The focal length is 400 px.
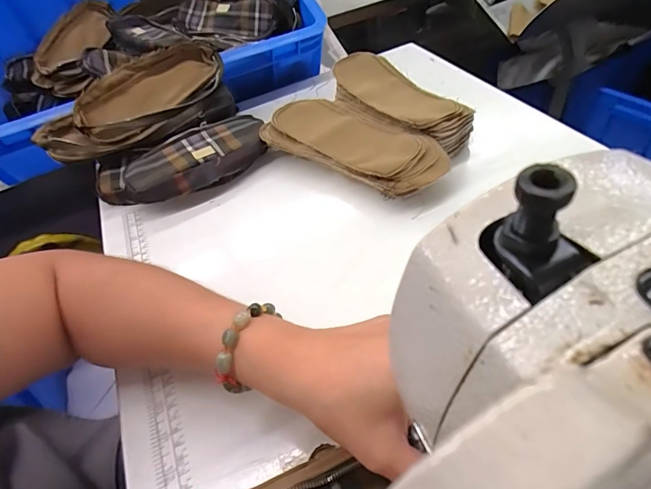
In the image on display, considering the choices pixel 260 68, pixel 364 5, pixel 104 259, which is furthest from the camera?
pixel 364 5

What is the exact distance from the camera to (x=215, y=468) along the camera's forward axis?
0.270m

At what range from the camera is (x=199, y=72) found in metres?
0.525

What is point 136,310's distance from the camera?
10.85 inches

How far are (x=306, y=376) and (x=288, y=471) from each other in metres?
0.080

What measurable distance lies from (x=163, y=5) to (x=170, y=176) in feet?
1.571

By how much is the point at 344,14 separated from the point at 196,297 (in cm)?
81.1

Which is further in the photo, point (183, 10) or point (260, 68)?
point (183, 10)

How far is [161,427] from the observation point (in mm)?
293

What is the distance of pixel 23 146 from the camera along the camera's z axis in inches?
19.85

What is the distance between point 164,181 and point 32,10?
20.67 inches

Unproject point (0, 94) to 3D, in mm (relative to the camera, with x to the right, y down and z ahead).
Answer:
(-530, -245, 650)

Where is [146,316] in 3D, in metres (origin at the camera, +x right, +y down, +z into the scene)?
(-0.123, 0.049, 0.272)

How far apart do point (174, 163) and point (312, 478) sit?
1.186 feet

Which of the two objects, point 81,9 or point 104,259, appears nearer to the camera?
point 104,259

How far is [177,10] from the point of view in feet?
2.264

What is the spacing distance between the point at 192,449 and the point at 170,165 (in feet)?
1.015

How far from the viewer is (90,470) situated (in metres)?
0.394

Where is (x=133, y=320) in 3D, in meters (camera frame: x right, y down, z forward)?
(-0.133, 0.052, 0.275)

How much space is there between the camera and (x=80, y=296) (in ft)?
0.937

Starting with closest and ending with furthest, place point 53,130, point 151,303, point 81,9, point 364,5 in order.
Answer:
point 151,303 → point 53,130 → point 81,9 → point 364,5

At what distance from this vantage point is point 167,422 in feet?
0.968

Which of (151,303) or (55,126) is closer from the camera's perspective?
(151,303)
